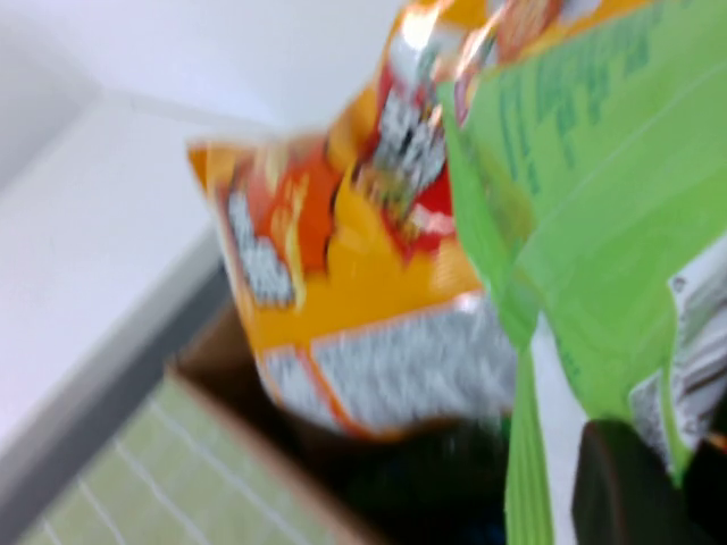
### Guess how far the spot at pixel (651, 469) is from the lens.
9.7 centimetres, roughly.

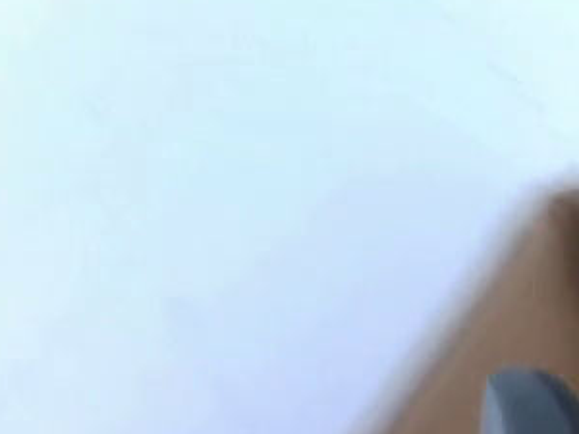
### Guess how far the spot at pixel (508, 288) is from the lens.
42.6 centimetres, roughly.

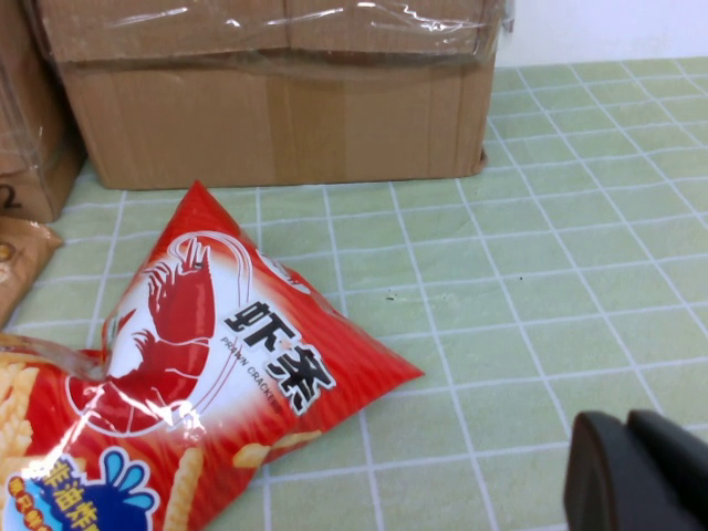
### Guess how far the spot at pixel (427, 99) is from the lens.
45.8 centimetres, roughly.

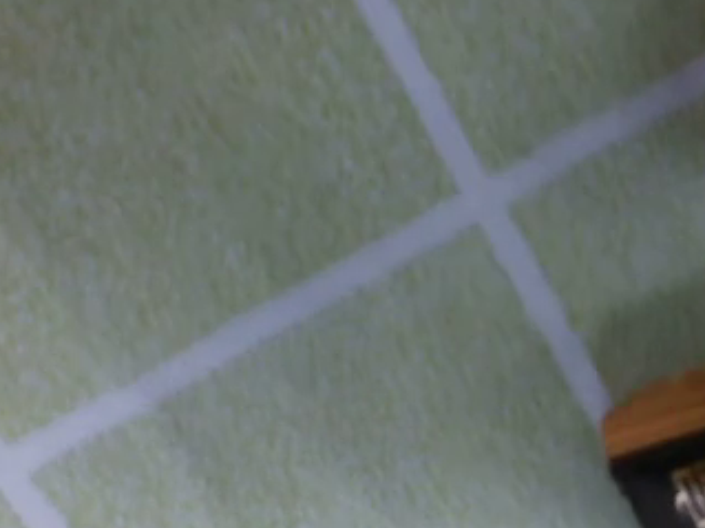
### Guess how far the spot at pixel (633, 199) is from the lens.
13.0 centimetres, roughly.

